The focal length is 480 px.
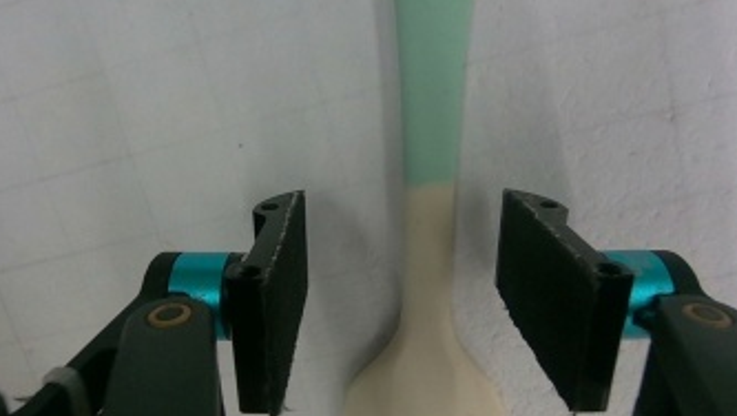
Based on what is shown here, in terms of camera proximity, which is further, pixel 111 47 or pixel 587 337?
pixel 111 47

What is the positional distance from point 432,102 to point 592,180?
0.129 ft

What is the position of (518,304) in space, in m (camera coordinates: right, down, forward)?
(0.027, 0.017, 0.087)

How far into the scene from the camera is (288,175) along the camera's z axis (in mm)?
111

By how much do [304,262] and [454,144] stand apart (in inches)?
1.68

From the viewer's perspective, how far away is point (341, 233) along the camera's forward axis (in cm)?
11.3

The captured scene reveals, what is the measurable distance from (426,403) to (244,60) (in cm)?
9.1

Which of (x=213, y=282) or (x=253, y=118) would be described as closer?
(x=213, y=282)

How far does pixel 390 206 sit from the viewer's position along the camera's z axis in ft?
0.365

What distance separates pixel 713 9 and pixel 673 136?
2.6 centimetres

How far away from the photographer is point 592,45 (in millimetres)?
101

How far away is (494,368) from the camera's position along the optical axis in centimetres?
11.8

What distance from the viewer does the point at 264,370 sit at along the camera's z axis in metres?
0.069

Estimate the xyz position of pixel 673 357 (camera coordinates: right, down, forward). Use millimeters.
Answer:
(39, 19, 62)

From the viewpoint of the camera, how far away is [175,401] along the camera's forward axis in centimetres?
5.2

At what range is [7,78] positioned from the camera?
10.9 cm

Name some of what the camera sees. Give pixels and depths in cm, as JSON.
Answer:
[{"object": "green handle", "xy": [432, 78], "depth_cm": 10.3}]
